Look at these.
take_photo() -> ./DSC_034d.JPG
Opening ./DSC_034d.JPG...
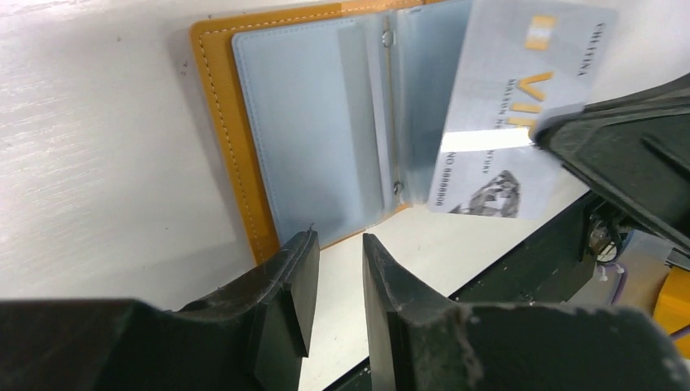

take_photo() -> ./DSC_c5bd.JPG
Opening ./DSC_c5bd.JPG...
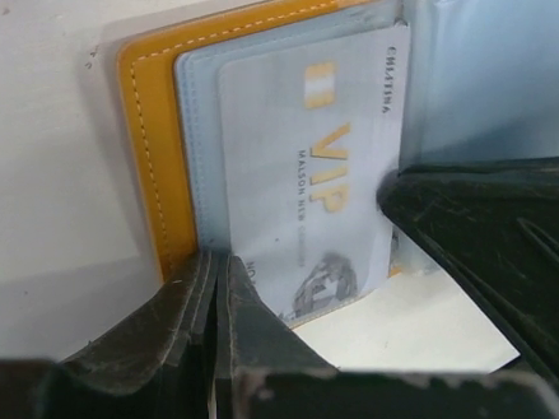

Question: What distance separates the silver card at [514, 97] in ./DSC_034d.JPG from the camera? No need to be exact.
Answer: About 130mm.

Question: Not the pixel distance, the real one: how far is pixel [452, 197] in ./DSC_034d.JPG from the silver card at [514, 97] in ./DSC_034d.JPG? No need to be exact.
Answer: Just about 45mm.

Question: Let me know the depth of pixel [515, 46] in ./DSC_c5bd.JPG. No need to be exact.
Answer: Estimated at 164mm.

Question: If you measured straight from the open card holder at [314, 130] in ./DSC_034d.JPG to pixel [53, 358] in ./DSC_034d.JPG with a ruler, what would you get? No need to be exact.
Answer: Just about 125mm.

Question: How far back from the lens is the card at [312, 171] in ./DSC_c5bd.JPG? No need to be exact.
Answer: About 152mm from the camera.

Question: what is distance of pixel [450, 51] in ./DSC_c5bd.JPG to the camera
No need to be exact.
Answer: Approximately 156mm.

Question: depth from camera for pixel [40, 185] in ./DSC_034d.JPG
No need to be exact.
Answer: About 106mm.

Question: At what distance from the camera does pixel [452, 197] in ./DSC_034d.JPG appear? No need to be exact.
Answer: Looks like 150mm.

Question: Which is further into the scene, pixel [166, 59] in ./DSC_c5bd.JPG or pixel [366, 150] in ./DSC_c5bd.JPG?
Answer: Pixel [366, 150] in ./DSC_c5bd.JPG is the more distant one.

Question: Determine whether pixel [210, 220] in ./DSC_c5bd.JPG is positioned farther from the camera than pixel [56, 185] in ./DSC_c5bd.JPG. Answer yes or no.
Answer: yes

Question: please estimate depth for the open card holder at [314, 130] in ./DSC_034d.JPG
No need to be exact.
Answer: It's about 147mm away.

